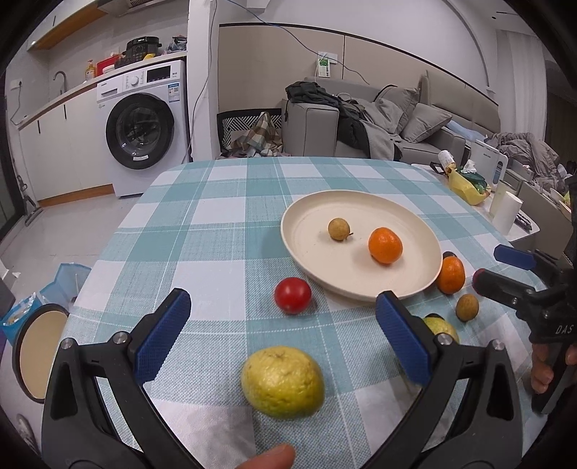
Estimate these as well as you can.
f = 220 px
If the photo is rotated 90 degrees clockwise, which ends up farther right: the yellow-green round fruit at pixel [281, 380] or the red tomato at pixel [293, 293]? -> the red tomato
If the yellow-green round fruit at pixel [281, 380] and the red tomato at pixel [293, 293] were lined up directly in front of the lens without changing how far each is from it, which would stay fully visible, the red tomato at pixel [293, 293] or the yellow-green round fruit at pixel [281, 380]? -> the yellow-green round fruit
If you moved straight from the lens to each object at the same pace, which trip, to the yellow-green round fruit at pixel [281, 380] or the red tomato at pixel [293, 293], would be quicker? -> the yellow-green round fruit
